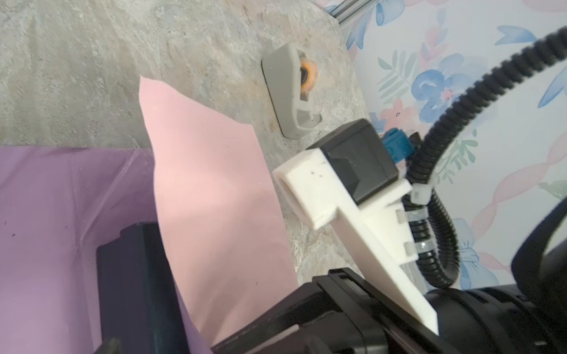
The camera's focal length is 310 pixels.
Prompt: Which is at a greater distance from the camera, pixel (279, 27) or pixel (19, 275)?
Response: pixel (279, 27)

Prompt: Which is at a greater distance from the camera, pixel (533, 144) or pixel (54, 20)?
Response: pixel (533, 144)

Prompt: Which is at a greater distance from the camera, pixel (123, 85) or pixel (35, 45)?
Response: pixel (123, 85)

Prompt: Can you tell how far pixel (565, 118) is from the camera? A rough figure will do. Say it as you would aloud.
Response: sixty-four centimetres

